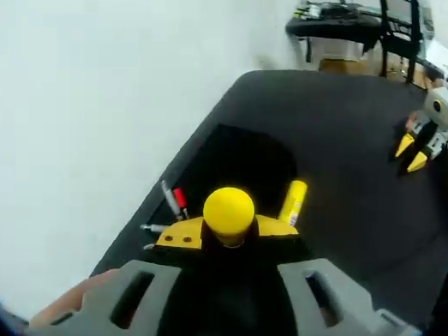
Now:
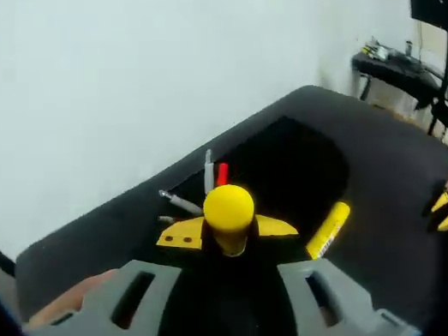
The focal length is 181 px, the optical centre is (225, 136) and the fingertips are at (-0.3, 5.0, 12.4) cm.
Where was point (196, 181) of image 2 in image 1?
[165, 205]
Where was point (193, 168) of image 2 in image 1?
[159, 199]
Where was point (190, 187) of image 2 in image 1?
[162, 211]
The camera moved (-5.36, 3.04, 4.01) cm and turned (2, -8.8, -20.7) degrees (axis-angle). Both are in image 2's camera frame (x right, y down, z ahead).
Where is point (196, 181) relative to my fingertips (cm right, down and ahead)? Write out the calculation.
Match in image 1: (165, 205)
Lens distortion: too large to triangulate
Depth by eye: about 21.5 cm
Right of the camera = (x - centre x) * depth / focal length = (196 - 225) * 21.5 / 181 = -3.4 cm
Down from the camera = (y - centre y) * depth / focal length = (181 - 136) * 21.5 / 181 = 5.3 cm
Offset = (right, down, depth) - fingertips = (-3.4, 5.3, 21.5) - (-0.3, 5.0, 12.4) = (-3.1, 0.3, 9.1) cm
Between the fingers? no
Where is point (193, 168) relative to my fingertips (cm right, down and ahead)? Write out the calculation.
Match in image 1: (159, 199)
Lens distortion: too large to triangulate
Depth by eye: about 36.7 cm
Right of the camera = (x - centre x) * depth / focal length = (193 - 225) * 36.7 / 181 = -6.5 cm
Down from the camera = (y - centre y) * depth / focal length = (168 - 136) * 36.7 / 181 = 6.5 cm
Offset = (right, down, depth) - fingertips = (-6.5, 6.5, 36.7) - (-0.3, 5.0, 12.4) = (-6.2, 1.5, 24.3) cm
Between the fingers? no
